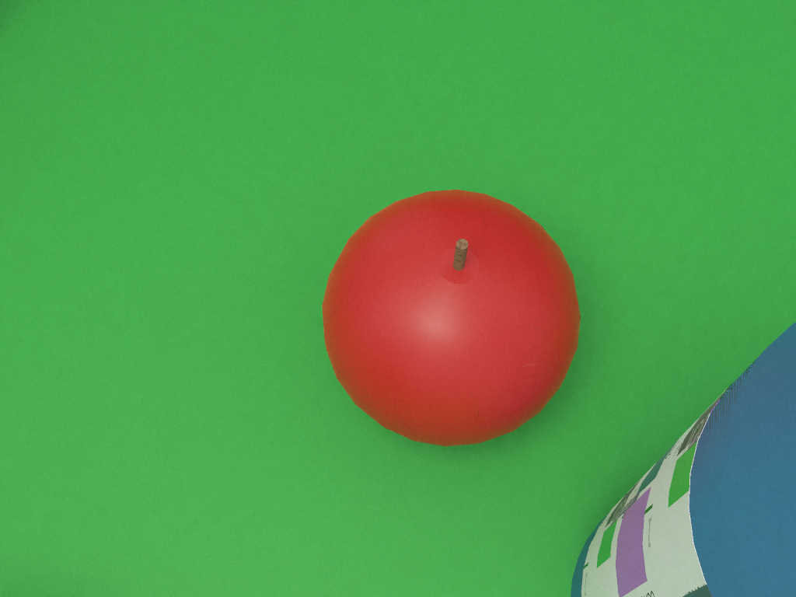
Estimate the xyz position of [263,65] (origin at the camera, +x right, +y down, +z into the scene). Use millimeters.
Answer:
(-41, -71, 307)

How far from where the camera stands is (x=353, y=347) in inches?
8.79

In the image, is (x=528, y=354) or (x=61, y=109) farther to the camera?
(x=61, y=109)

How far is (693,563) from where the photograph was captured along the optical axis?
149mm

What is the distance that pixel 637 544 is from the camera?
0.180 meters

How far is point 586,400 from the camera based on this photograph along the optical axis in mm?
264

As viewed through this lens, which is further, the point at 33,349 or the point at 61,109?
the point at 61,109

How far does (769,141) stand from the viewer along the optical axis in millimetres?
299

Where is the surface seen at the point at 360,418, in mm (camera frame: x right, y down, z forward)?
(-10, 31, 261)

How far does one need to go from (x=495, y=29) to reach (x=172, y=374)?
0.146 m

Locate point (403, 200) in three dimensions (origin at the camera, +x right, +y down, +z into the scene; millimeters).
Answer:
(1, -23, 235)

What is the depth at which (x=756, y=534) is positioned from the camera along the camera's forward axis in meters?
0.128

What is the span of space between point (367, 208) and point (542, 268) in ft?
0.258

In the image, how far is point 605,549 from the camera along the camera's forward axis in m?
0.208

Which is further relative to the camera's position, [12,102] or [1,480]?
[12,102]

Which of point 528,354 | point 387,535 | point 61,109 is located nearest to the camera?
point 528,354

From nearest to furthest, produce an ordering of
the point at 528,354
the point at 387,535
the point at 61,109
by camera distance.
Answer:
the point at 528,354, the point at 387,535, the point at 61,109

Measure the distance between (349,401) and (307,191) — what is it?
0.065 metres

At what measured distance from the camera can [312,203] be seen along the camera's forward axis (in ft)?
0.943

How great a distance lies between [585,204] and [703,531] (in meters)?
0.158

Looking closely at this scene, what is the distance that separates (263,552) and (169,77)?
0.479 ft

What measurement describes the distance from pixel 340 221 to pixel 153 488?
8.9 centimetres

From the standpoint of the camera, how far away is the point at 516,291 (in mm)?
217
